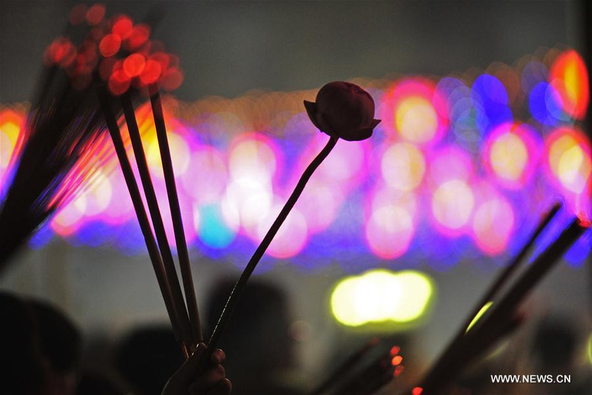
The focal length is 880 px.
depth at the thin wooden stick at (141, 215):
88.8 cm
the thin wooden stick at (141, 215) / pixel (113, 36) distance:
20.4 cm
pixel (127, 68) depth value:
91.0 cm
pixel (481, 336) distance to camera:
94.3 cm
